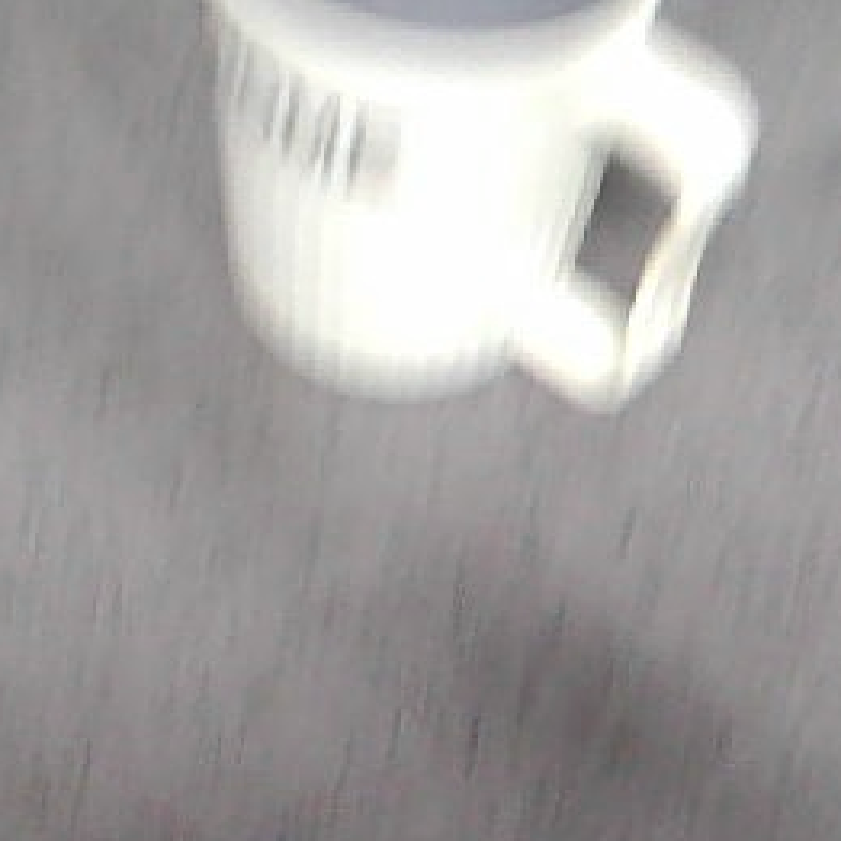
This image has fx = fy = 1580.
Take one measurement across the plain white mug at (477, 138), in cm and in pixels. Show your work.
Physical size ≈ 10.0 cm
Edges: (219, 138), (752, 138)
Size in the image = 752 - 219 = 533 px
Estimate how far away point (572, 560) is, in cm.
32.8
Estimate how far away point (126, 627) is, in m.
0.318
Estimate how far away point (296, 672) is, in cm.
31.5
